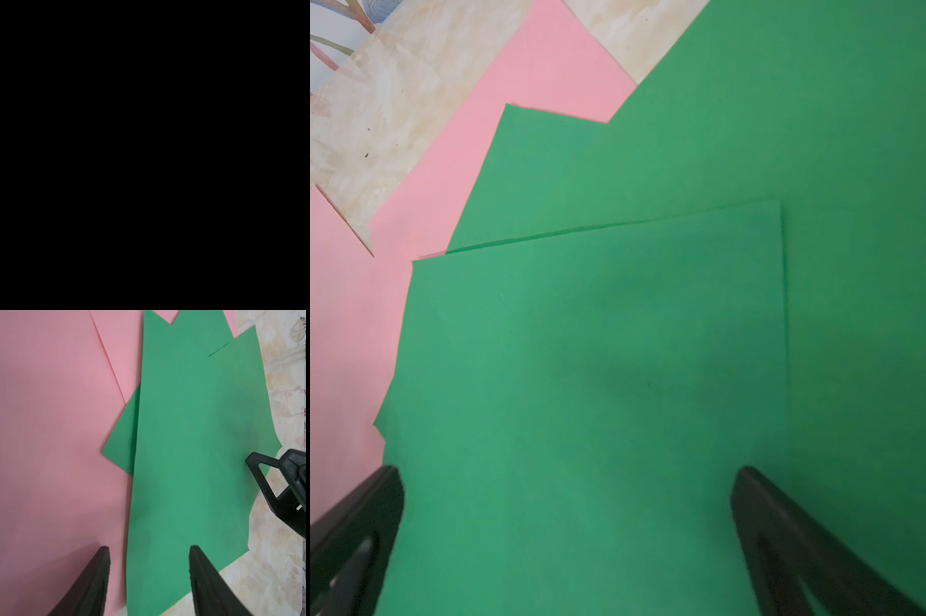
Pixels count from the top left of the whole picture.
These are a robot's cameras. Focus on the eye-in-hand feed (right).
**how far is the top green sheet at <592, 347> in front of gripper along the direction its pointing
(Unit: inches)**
Roughly 1.8 in

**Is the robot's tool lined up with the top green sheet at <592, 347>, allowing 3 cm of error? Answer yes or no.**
Yes

